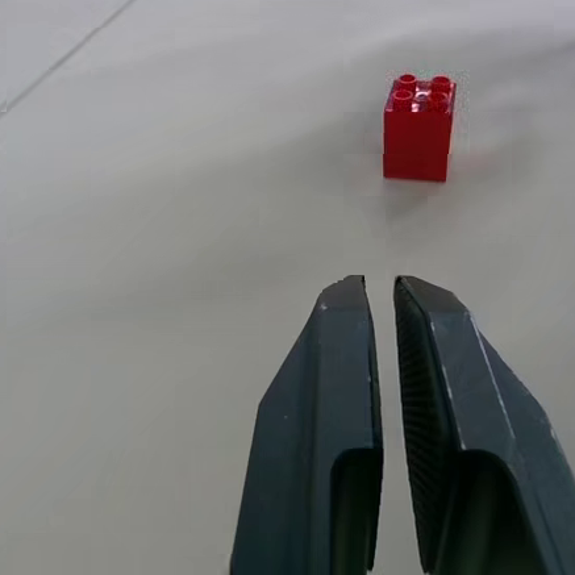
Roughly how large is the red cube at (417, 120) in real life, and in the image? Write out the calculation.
Actual size ≈ 5.0 cm
Opposite edges: (412, 179), (421, 79)
Size in the image = sqrt((421 - 412)^2 + (179 - 79)^2) = 100 px
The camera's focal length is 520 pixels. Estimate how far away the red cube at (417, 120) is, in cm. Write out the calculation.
Distance from the camera = focal length * actual size / size in the image = 520 * 5.0 / 100 = 26.0 cm
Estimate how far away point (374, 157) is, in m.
0.282
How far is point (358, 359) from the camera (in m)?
0.067
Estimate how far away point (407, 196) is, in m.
0.259
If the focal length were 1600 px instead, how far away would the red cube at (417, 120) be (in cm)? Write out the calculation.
Distance from the camera = focal length * actual size / size in the image = 1600 * 5.0 / 100 = 80.0 cm
